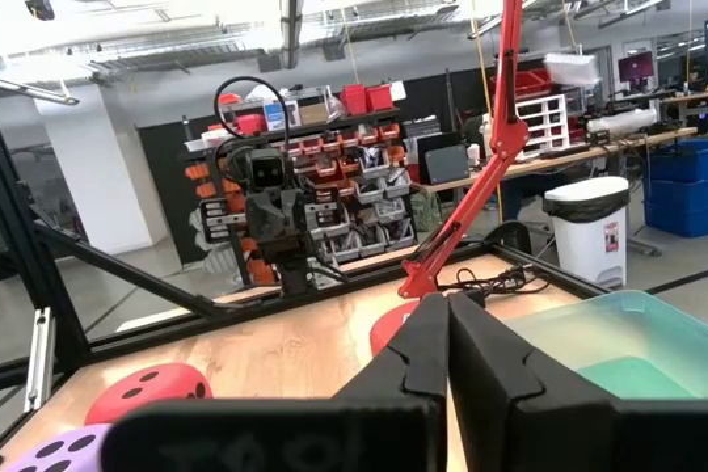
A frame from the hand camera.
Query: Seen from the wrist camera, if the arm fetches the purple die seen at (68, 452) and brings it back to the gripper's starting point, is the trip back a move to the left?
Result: no
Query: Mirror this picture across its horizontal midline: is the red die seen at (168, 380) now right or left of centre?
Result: left
